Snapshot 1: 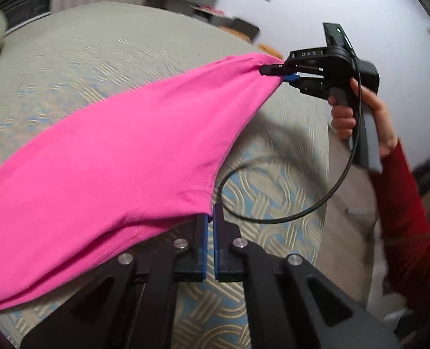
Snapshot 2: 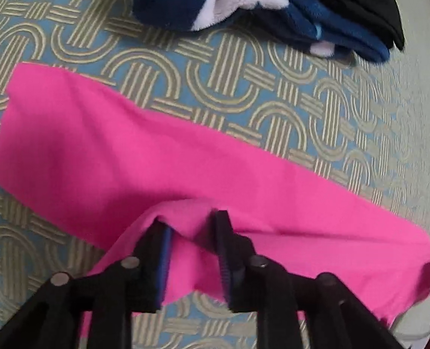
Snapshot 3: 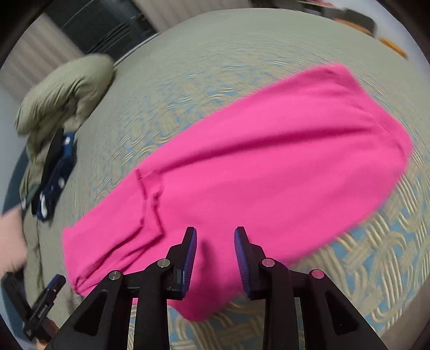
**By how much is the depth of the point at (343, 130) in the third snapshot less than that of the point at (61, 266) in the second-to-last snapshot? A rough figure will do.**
2 centimetres

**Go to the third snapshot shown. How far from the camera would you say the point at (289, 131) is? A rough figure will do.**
14 centimetres

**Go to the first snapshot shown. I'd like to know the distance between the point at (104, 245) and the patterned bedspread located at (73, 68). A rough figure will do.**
33 centimetres

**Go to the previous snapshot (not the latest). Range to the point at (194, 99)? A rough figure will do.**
18 centimetres

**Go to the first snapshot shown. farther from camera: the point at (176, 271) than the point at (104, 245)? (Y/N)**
N

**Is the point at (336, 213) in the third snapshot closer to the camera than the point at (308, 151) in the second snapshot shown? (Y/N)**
Y

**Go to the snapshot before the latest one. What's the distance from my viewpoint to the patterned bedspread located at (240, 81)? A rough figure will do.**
19 centimetres

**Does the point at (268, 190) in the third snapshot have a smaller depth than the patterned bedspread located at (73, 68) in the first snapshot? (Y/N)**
Y

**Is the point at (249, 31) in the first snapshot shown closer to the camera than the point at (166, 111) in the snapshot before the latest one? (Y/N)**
N

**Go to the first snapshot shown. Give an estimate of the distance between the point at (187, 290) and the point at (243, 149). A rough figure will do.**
19 centimetres

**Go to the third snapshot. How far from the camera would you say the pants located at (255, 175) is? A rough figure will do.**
15 centimetres

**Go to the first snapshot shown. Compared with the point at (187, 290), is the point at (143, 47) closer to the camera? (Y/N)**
N

